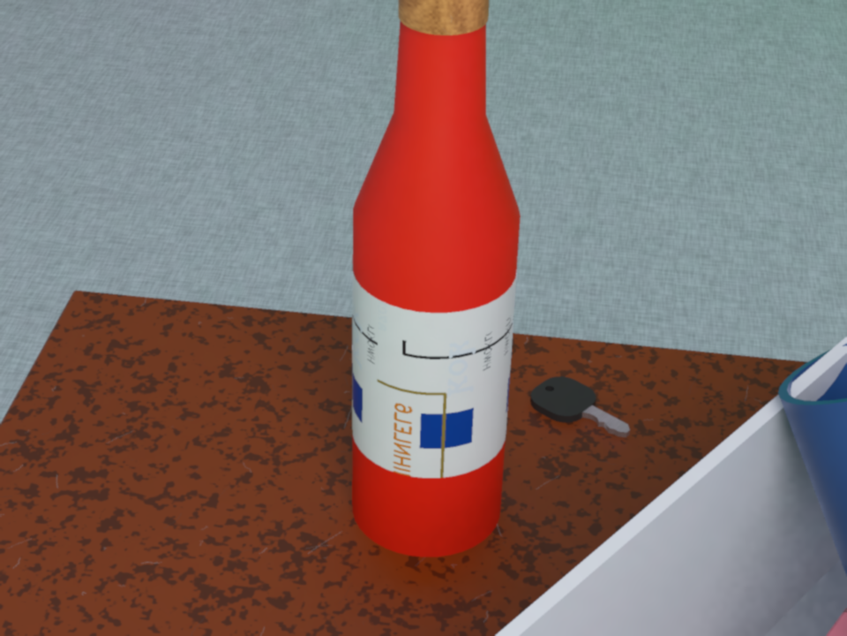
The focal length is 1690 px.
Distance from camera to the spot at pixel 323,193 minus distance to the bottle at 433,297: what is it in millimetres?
1858 millimeters

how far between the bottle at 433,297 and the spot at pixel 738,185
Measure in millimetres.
1970 millimeters

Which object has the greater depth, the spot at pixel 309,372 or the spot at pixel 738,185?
The spot at pixel 738,185

